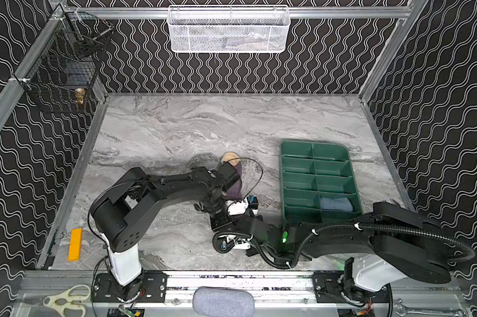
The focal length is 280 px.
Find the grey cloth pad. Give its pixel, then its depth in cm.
(219, 302), 71.0 cm
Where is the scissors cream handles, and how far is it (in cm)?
(69, 305), 72.1 cm
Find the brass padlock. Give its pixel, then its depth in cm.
(80, 93), 83.4 cm
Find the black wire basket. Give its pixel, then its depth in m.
(61, 77), 0.948 m
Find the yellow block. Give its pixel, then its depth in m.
(74, 249), 0.821 m
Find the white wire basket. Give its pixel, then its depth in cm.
(189, 28), 87.2 cm
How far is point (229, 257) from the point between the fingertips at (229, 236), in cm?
5.9
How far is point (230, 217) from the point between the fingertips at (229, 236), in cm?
10.5
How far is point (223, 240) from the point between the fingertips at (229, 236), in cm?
12.3
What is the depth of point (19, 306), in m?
0.735
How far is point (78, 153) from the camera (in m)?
1.093
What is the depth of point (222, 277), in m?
0.787
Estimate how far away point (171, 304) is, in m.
0.737
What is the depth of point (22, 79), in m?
0.715
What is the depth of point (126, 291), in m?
0.653
